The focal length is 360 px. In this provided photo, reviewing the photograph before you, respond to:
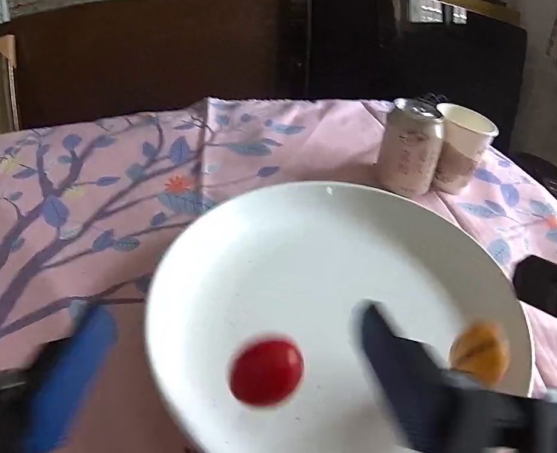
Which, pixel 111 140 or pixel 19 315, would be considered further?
pixel 111 140

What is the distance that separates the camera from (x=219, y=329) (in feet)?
0.71

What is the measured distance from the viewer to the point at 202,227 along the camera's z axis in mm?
253

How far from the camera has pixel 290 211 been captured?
0.971 ft

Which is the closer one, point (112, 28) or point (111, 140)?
point (111, 140)

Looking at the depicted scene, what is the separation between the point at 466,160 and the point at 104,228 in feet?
1.20

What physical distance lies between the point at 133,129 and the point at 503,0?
1.54 meters

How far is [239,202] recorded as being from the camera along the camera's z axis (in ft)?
0.91

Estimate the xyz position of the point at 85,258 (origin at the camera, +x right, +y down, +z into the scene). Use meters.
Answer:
(-0.153, 0.027, 0.259)

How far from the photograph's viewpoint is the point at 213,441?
143mm

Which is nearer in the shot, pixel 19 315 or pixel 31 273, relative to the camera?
pixel 19 315

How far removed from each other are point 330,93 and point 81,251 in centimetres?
92.1

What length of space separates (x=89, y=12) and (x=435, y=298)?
3.391ft

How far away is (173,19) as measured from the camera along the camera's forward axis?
0.85 m

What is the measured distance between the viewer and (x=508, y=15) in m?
1.06

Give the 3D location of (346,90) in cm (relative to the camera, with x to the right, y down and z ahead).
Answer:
(21.1, -40.3, 102.7)

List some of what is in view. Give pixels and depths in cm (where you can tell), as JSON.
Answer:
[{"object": "white plate", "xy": [297, 248], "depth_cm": 28.2}, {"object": "tan fruit", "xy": [479, 348], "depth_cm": 16.8}, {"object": "red tomato", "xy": [266, 372]}]

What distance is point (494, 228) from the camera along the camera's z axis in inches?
12.99
